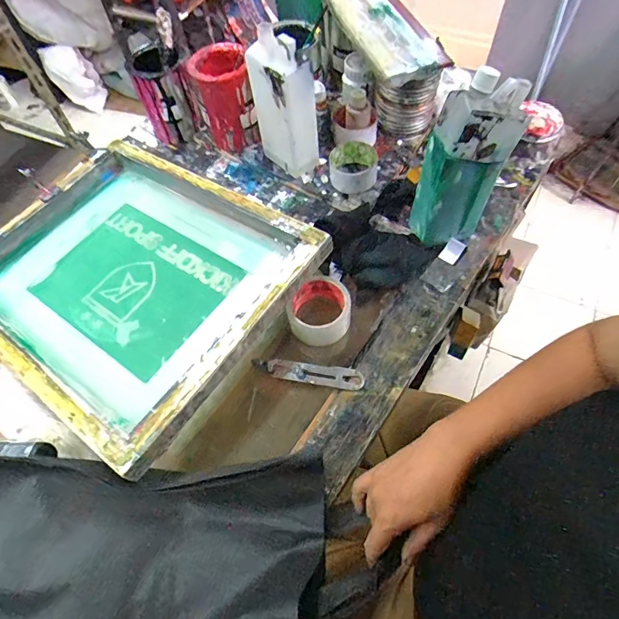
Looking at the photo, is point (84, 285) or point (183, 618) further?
point (84, 285)

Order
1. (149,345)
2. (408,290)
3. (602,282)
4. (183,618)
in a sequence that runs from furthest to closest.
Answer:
(602,282) → (408,290) → (149,345) → (183,618)

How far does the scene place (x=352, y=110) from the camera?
2.433ft

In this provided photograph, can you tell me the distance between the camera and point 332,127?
741mm

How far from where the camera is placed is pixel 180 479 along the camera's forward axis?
0.51 metres

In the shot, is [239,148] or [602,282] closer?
[239,148]

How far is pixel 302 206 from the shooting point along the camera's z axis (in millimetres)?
734

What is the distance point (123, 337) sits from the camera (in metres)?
0.59

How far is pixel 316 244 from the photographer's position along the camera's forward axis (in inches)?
23.27

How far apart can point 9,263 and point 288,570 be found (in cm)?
65.4

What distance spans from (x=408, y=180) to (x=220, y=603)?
0.70 m

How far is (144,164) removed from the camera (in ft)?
2.45

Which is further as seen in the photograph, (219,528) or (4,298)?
(4,298)

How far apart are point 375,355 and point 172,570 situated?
365 millimetres

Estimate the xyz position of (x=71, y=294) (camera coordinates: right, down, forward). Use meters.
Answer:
(-0.376, -0.024, 0.649)

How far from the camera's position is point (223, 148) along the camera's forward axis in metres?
0.80

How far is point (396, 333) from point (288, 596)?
352mm

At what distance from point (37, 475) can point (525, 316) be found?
1.62m

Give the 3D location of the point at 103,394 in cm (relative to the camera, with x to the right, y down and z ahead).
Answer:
(-27.6, 11.4, 55.1)

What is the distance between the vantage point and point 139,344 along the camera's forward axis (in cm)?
58.5

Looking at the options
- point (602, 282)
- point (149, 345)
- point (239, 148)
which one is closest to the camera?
point (149, 345)

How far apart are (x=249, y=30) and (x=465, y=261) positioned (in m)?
0.57

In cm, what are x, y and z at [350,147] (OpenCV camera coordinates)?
(7.5, -29.4, 74.7)
